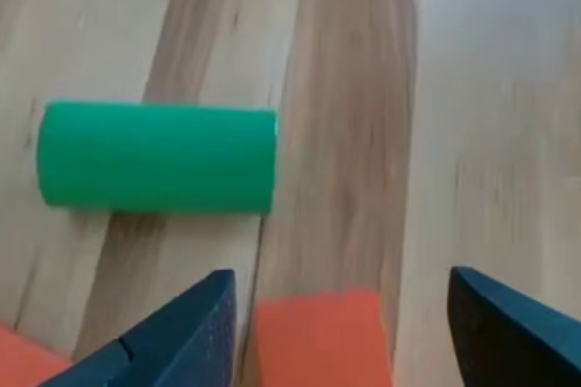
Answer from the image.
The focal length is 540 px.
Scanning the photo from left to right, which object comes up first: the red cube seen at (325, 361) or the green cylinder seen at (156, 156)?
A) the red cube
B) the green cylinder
B)
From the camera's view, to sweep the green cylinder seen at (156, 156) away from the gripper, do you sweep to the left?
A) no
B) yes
B)
